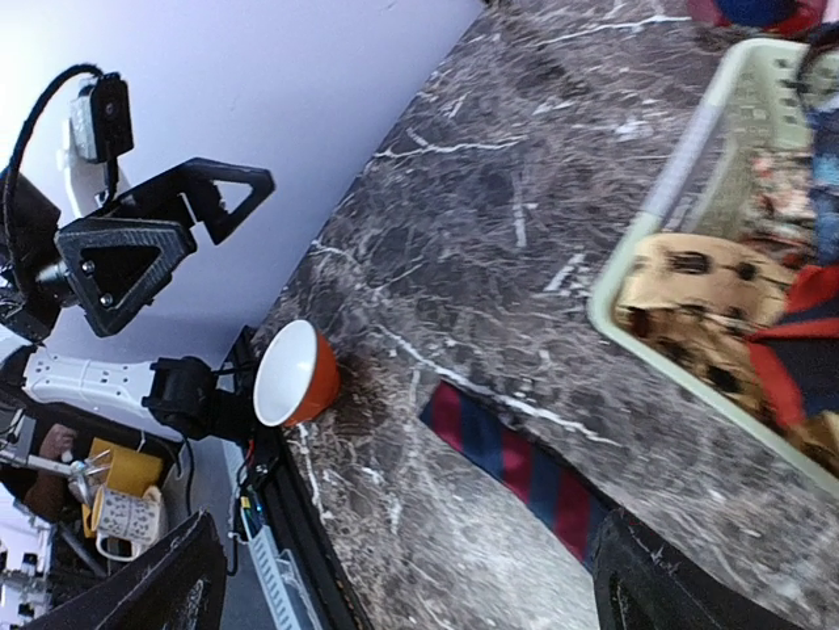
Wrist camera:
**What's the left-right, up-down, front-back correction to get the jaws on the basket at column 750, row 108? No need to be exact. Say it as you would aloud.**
Twenty centimetres to the right, twelve centimetres up and seventeen centimetres forward.

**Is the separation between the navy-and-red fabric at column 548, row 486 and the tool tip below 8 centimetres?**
No.

